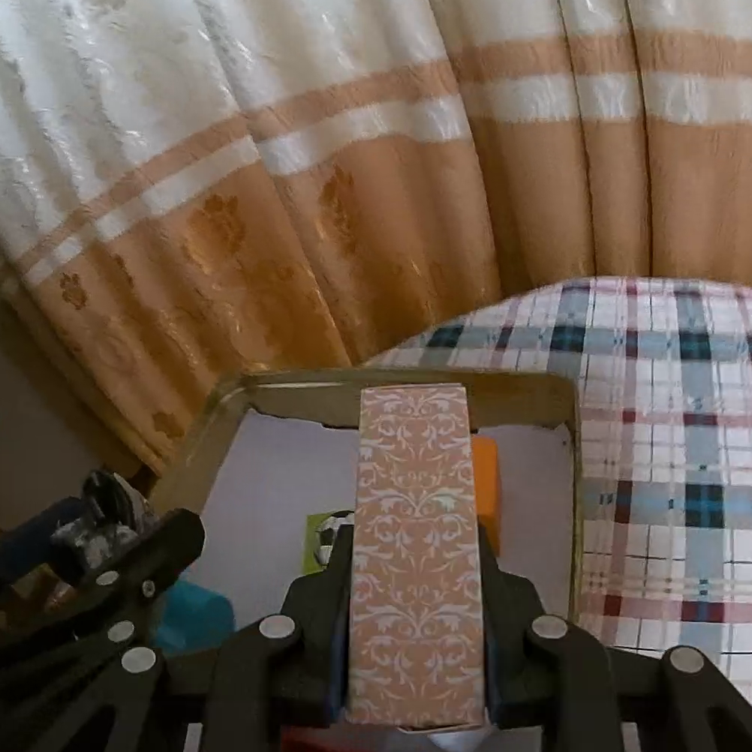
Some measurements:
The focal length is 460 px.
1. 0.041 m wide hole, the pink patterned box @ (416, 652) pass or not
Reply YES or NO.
YES
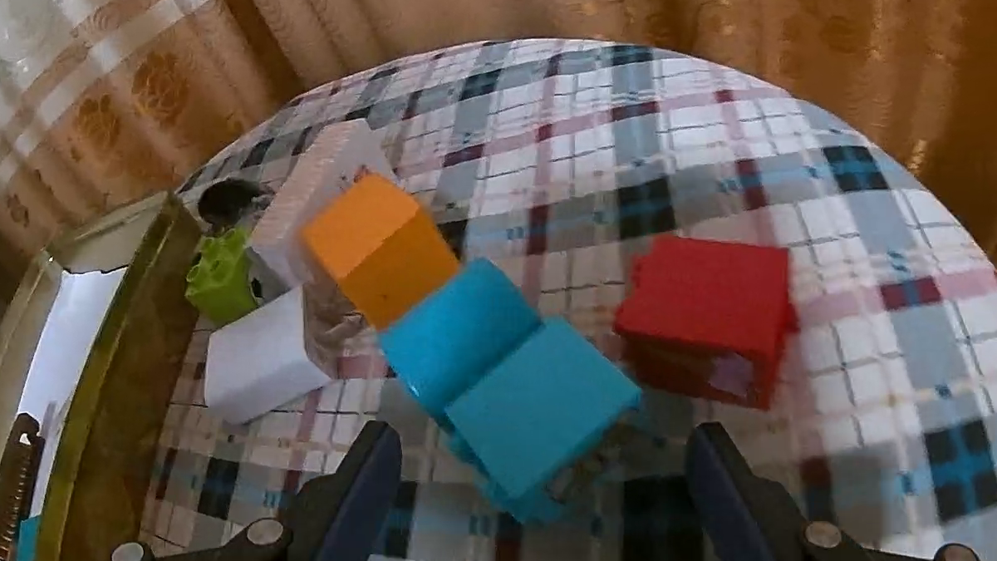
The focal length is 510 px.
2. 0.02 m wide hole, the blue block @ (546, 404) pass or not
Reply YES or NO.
NO
